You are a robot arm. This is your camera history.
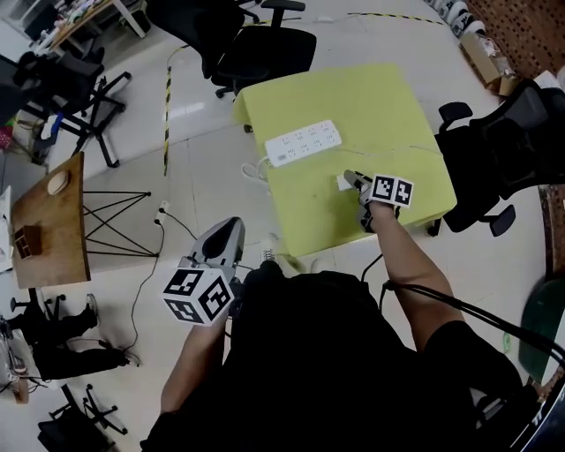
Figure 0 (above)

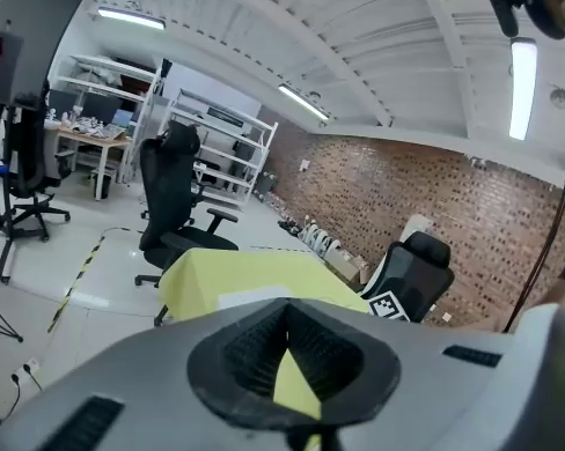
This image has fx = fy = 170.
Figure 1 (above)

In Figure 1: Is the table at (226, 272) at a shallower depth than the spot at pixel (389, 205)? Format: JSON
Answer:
{"result": true}
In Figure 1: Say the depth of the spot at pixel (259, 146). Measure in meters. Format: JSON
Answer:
{"result_m": 3.24}
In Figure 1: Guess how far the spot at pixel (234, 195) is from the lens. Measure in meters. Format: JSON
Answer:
{"result_m": 4.12}
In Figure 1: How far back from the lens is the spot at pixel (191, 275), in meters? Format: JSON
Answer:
{"result_m": 0.50}
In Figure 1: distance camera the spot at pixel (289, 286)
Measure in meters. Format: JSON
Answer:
{"result_m": 0.59}
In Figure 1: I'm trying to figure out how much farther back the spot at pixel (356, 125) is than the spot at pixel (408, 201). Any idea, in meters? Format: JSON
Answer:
{"result_m": 0.96}
